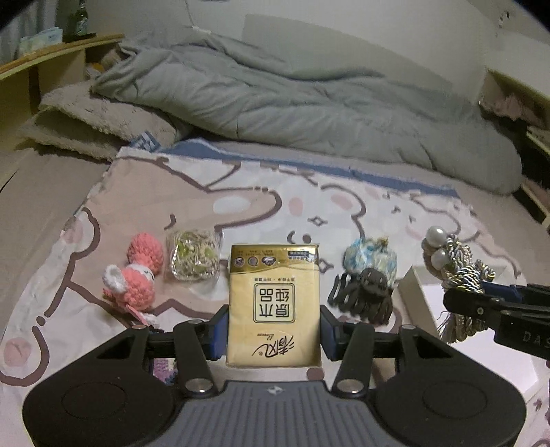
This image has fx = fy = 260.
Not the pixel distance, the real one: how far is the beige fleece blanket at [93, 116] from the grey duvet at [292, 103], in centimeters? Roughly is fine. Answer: 56 cm.
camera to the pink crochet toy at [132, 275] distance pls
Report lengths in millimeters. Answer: 249 mm.
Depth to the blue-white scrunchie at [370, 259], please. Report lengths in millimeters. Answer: 371 mm.
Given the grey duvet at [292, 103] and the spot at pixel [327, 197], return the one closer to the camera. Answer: The spot at pixel [327, 197].
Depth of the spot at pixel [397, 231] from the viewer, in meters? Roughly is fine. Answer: 0.48 m.
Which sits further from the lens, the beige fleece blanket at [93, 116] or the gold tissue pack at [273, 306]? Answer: The beige fleece blanket.
